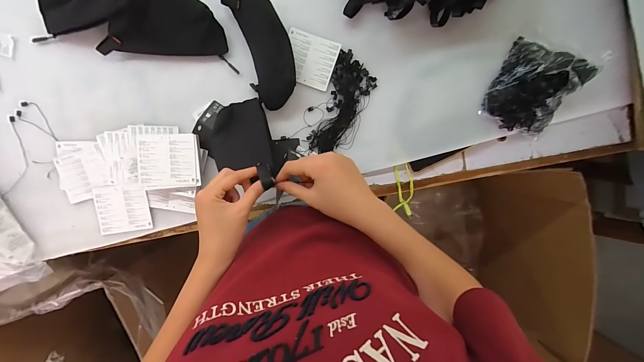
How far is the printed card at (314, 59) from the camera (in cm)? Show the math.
Edge pixels: (288, 32), (340, 50)
Physical size: about 10.2 cm
Size in the image = sqrt((340 - 288)^2 + (50 - 32)^2) = 55 px
Focal length: about 280 px
Depth = focal length * physical size / size in the image = 280 * 10.2 / 55 = 51.9 cm
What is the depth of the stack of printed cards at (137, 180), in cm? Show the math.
Edge pixels: (54, 163), (203, 164)
Physical size: about 26.9 cm
Size in the image = sqrt((203 - 54)^2 + (164 - 163)^2) = 149 px
Depth = focal length * physical size / size in the image = 280 * 26.9 / 149 = 50.6 cm
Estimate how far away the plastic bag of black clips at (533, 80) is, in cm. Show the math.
Edge pixels: (567, 51), (520, 133)
Physical size: about 16.6 cm
Size in the image = sqrt((567 - 520)^2 + (133 - 51)^2) = 95 px
Depth = focal length * physical size / size in the image = 280 * 16.6 / 95 = 48.9 cm
